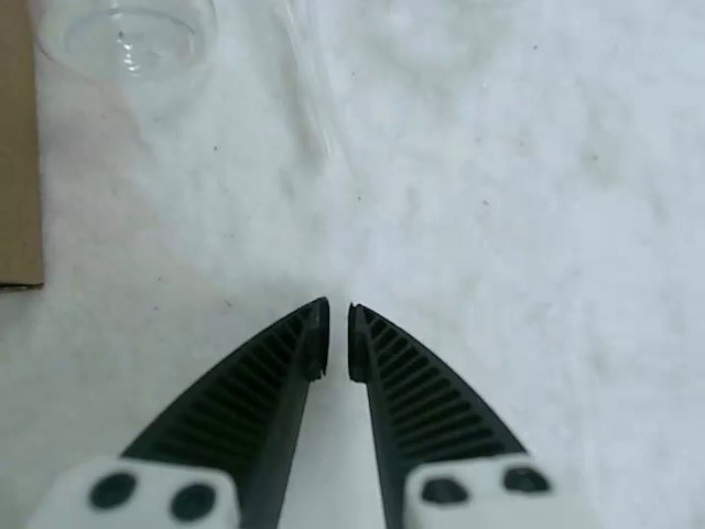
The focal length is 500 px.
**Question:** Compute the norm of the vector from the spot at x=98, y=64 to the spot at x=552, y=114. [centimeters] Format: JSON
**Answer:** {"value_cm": 18.1}

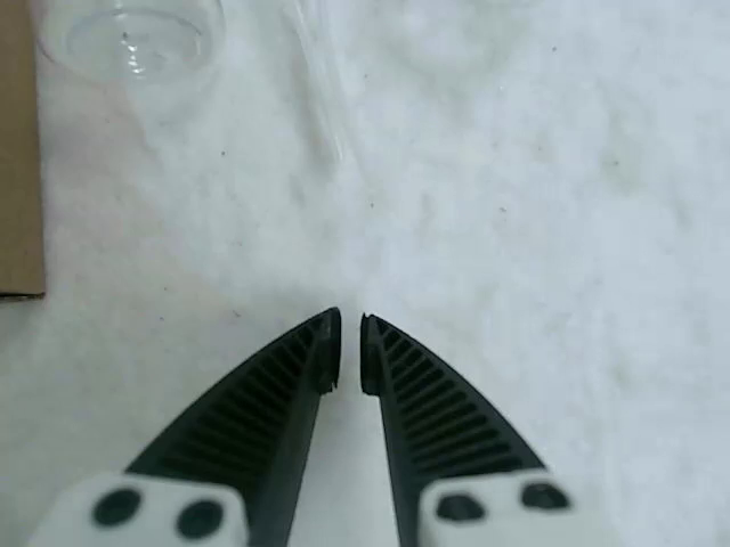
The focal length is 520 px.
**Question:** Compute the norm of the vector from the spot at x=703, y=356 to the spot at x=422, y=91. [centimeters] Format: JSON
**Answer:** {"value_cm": 15.6}

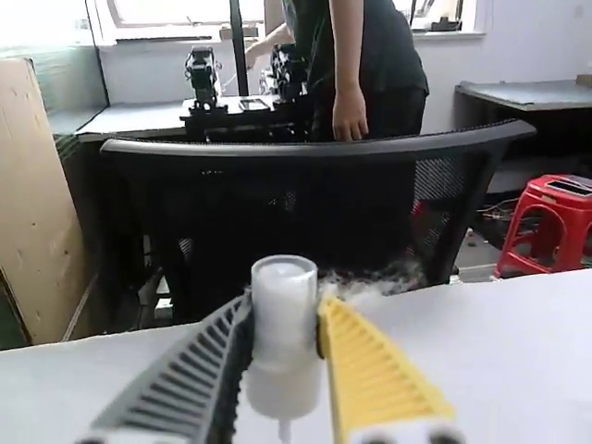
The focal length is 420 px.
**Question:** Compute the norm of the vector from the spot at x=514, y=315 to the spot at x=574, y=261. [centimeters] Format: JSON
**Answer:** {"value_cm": 115.3}

